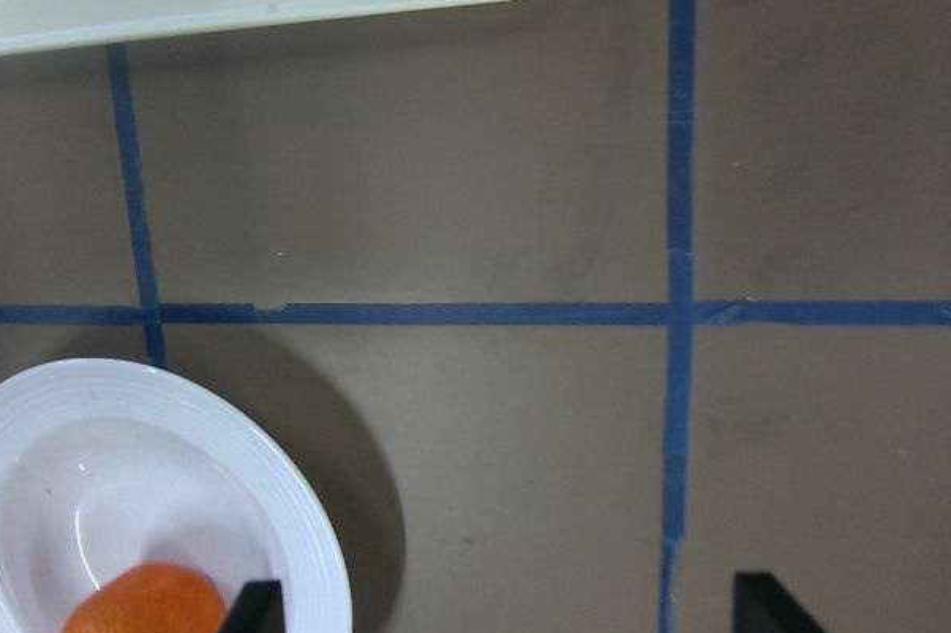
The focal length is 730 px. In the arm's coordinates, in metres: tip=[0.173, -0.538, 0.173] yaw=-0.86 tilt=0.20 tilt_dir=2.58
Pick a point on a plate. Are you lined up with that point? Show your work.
Plate: at (35, 439)
Going straight down, the gripper lands at: (549, 392)
Error right in the image ≈ -0.243 m
Error up in the image ≈ -0.025 m
Image right, in the arm's axes = (cos(yaw), sin(yaw)) = (cos(-0.86), sin(-0.86)) = (0.652, -0.758)
Image up, in the arm's axes = (-sin(yaw), cos(yaw)) = (0.758, 0.652)
Move = error right · image right + error up · image up = -0.243 · (0.652, -0.758) + (-0.025) · (0.758, 0.652) = (-0.177, 0.168) m
Target = tip + move = (0.173, -0.538) + (-0.177, 0.168) = (-0.004, -0.370) m
Length of the move = √((-0.177)² + 0.168²) = 0.244 m
Lined up (within 0.02 m)? 0.244 ≥ 0.02, so no
